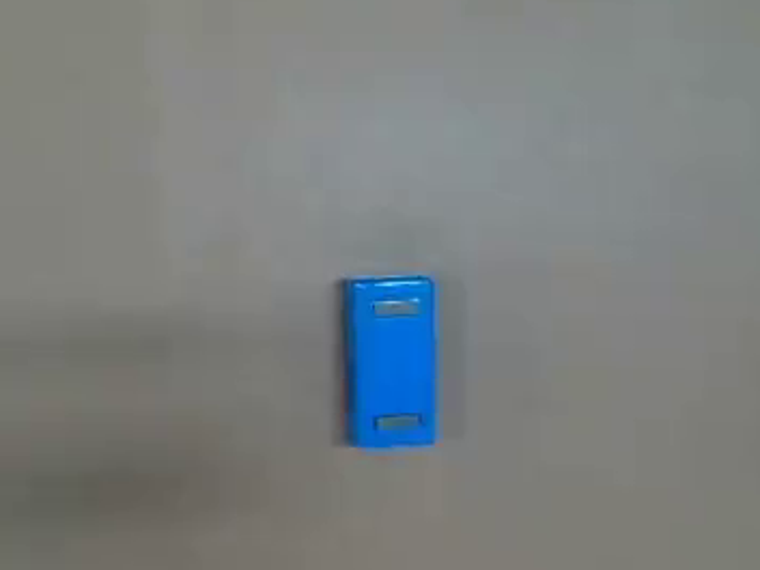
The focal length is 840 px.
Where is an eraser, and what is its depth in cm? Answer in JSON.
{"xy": [390, 364], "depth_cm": 52.2}
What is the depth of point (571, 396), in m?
0.56
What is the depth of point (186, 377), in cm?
54.7
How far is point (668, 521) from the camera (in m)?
0.58
